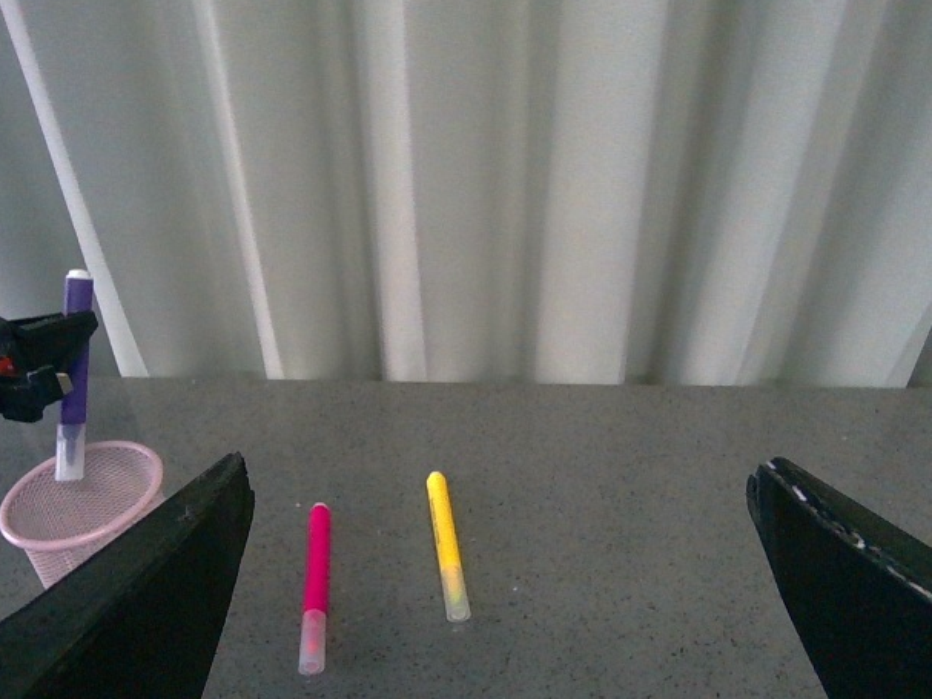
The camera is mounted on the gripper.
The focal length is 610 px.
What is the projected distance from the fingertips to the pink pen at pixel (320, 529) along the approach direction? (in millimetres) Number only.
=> 249
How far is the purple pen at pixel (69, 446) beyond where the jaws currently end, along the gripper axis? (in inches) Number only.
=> 8.7
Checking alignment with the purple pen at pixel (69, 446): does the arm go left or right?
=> left
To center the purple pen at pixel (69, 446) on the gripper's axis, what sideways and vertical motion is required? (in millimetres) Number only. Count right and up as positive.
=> -244, -182
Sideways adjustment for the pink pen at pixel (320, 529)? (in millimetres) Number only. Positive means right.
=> -100
